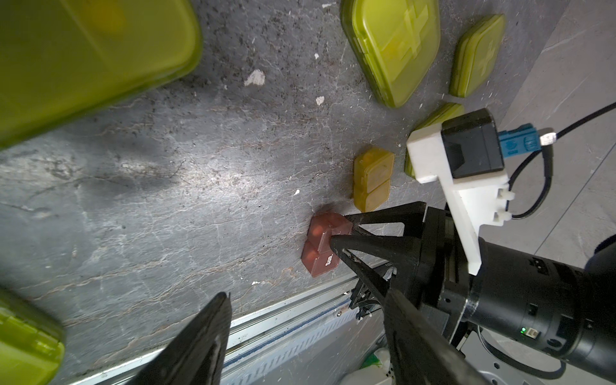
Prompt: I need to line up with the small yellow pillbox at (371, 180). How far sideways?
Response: 6.1 centimeters to the right

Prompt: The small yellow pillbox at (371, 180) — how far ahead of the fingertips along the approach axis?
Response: around 12.2 centimeters

